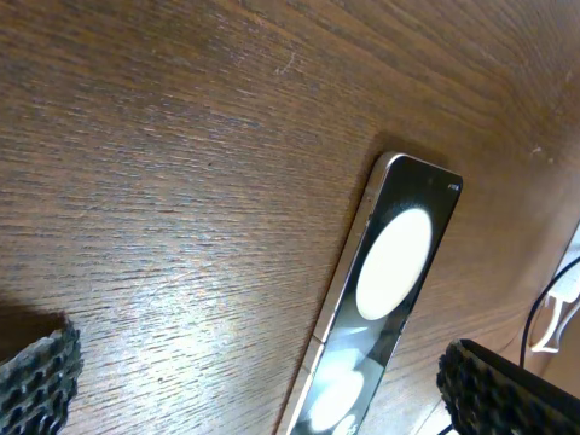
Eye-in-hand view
[INFO] estimated depth of the phone seen at 388,301: 190mm
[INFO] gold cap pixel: no gold cap in view
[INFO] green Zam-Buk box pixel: no green Zam-Buk box visible
[INFO] greater camera distance (the spot at 255,336, the spot at 127,67): the spot at 255,336
